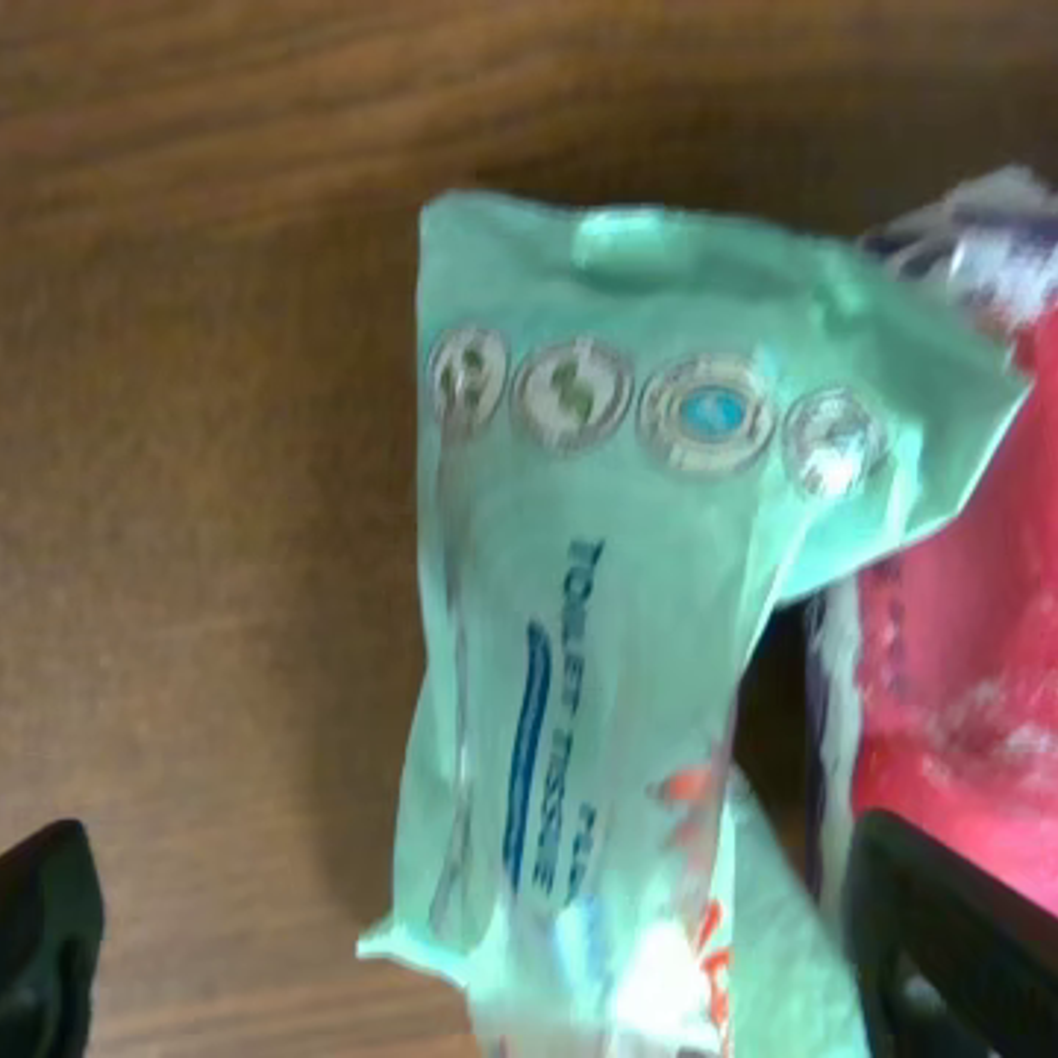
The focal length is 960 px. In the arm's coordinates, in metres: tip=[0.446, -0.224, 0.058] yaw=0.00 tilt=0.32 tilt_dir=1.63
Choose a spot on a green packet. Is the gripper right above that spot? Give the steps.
Green packet: at (715, 412)
Where the gripper would land: (475, 797)
Gap right in the image ≈ 0.025 m
Gap up in the image ≈ 0.046 m
Image right, in the arm's axes = (cos(yaw), sin(yaw)) = (cos(0.00), sin(0.00)) = (1.000, 0.000)
Image up, in the arm's axes = (-sin(yaw), cos(yaw)) = (0.000, 1.000)
Move = gap right × image right + gap up × image up = 0.025 × (1.000, 0.000) + 0.046 × (0.000, 1.000) = (0.025, 0.046) m
Target = tip + move = (0.446, -0.224) + (0.025, 0.046) = (0.471, -0.178) m
Length of the move = √(0.025² + 0.046²) = 0.052 m
Lined up (within 0.02 m)? 0.052 ≥ 0.02, so no
